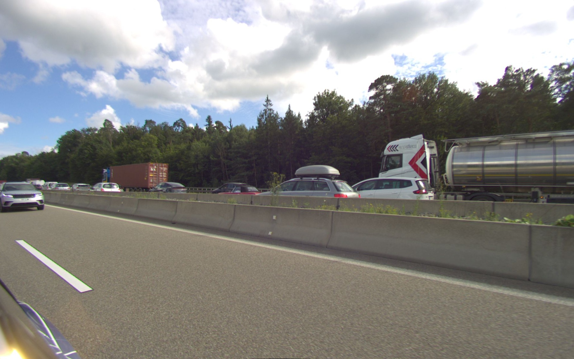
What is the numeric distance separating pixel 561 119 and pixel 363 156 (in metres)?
26.8

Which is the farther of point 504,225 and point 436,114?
point 436,114

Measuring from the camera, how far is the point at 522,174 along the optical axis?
1257 centimetres

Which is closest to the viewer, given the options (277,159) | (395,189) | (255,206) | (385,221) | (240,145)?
(385,221)

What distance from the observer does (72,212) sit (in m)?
16.6

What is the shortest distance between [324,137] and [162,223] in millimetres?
50238

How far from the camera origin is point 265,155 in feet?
219

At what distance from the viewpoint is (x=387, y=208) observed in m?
6.38

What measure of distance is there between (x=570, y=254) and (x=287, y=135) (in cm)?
5940

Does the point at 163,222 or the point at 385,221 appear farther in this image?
the point at 163,222

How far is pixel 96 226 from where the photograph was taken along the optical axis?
10.9m

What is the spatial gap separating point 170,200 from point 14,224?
19.1 ft

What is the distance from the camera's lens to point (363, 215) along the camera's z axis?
20.6 feet

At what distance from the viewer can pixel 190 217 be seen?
1064cm

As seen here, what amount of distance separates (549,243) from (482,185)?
10695 millimetres

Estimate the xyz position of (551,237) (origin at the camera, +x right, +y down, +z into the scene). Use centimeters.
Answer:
(392, 83, 435)

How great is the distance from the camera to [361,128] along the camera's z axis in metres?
56.5

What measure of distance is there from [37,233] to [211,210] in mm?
5327

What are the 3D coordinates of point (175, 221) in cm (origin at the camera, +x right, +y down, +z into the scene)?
(-397, 156, 1104)

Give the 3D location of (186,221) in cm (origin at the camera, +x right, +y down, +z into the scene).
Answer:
(-338, 147, 1052)

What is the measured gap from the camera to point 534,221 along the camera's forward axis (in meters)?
4.90

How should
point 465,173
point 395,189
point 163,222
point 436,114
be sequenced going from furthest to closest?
point 436,114
point 465,173
point 395,189
point 163,222
